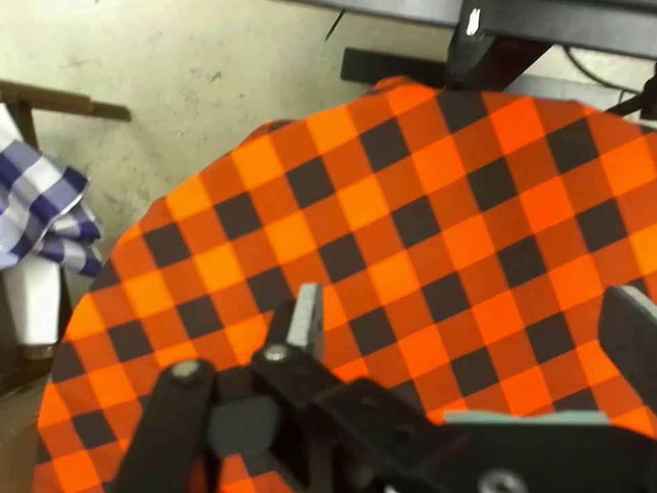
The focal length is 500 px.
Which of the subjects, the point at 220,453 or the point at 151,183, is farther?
the point at 151,183

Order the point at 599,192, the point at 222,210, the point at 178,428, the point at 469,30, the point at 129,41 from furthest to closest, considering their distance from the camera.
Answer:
the point at 129,41 → the point at 222,210 → the point at 599,192 → the point at 469,30 → the point at 178,428

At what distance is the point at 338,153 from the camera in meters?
0.490

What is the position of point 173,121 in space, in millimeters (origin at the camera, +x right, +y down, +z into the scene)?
(-403, -328, 1351)

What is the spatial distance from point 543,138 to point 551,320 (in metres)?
0.175

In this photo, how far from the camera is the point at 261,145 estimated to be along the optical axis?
0.502 m

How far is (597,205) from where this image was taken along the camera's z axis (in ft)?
1.491

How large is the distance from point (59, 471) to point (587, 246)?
610mm

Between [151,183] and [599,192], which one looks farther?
[151,183]

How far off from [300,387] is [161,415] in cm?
2.7

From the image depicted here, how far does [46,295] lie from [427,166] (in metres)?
0.740

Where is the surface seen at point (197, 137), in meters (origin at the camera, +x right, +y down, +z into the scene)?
(-0.341, -0.285, 1.349)

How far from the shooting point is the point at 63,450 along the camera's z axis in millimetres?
577

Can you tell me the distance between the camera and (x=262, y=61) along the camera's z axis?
1.292 meters

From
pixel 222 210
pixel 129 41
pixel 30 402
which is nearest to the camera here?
pixel 222 210

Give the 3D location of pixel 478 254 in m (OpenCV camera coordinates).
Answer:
(0.145, 0.008, 0.478)

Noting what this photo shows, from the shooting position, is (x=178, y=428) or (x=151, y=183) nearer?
(x=178, y=428)

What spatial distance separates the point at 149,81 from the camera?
4.417ft

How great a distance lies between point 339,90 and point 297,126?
0.827m

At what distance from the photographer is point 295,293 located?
0.511 meters

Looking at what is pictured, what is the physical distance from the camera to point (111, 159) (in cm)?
139.0

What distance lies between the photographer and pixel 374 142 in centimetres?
48.3

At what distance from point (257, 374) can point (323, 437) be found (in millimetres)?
24
